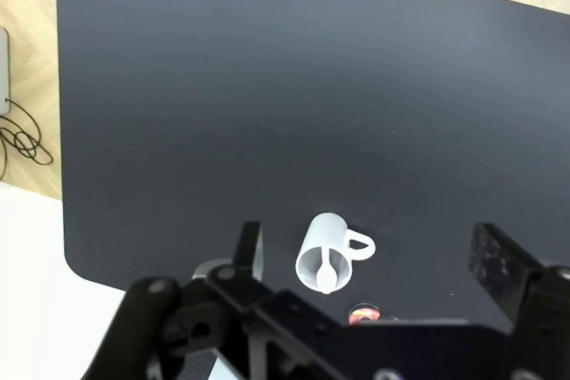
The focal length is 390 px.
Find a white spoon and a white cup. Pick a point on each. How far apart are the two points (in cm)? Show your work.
White spoon: pixel (327, 277), depth ≈ 61.1 cm
White cup: pixel (329, 236), depth ≈ 60.3 cm
Gap in the image plane ≈ 6.6 cm
Depth gap = 61.1 - 60.3 = 0.8 cm
Distance = sqrt(gap in the image plane^2 + depth gap^2) = sqrt(6.6^2 + 0.8^2) = 6.6 cm
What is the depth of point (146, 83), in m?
0.658
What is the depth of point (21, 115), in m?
1.628
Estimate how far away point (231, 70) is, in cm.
62.7
